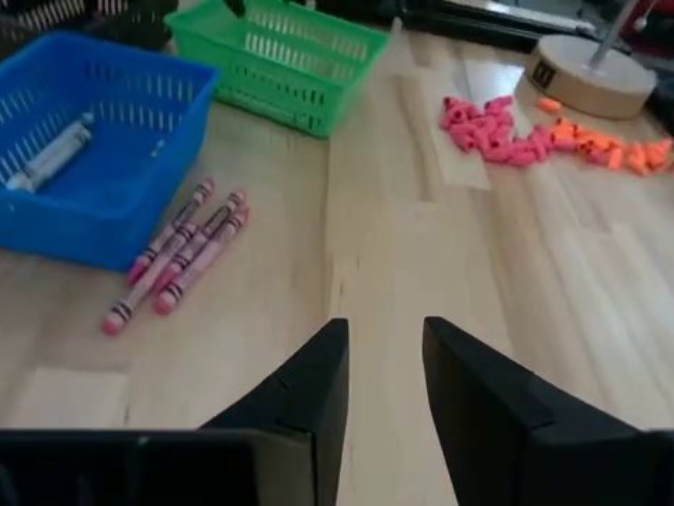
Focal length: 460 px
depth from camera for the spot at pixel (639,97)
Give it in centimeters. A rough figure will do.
49 cm.
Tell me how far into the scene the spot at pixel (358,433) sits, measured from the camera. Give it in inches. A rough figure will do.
8 in.
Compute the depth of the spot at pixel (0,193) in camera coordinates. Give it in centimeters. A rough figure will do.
21 cm.
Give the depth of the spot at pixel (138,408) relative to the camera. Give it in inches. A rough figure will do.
8 in.
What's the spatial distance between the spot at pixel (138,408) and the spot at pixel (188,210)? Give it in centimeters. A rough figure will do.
12 cm.
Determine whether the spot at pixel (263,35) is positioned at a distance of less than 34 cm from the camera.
No.
